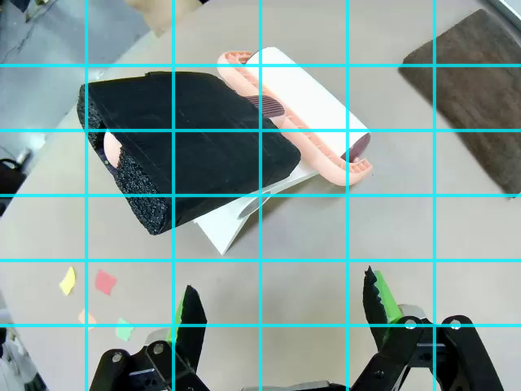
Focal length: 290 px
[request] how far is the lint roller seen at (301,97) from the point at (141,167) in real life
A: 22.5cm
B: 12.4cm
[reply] B
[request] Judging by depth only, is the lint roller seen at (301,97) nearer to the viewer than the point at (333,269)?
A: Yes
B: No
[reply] A
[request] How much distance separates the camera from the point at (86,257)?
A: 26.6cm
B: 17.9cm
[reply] A
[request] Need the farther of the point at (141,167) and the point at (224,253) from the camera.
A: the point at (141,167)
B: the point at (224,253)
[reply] B
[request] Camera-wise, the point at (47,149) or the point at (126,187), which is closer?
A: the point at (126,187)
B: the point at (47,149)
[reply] A
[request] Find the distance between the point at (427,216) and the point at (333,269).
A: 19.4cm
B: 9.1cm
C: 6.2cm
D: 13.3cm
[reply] B
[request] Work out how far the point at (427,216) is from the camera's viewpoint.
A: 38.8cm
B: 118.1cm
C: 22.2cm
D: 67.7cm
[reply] C
